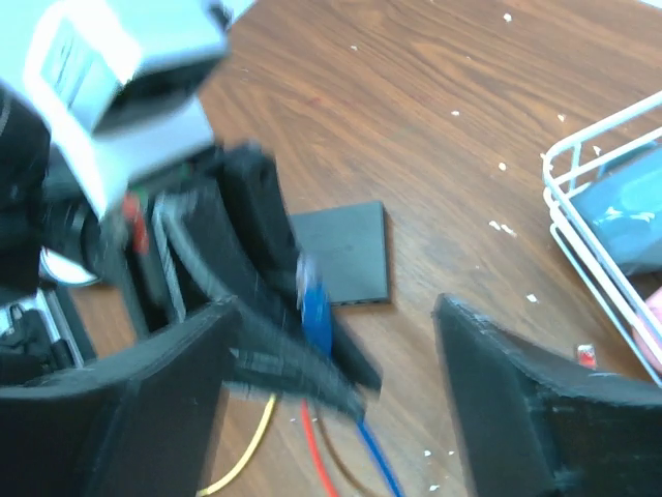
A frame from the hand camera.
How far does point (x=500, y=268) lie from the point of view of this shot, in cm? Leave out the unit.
37.1
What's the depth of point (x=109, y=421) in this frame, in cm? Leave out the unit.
7.0
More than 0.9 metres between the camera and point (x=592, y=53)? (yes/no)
no
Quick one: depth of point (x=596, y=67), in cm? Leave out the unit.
40.4
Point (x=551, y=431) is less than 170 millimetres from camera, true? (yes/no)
yes
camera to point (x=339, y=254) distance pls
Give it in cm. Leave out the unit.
40.1
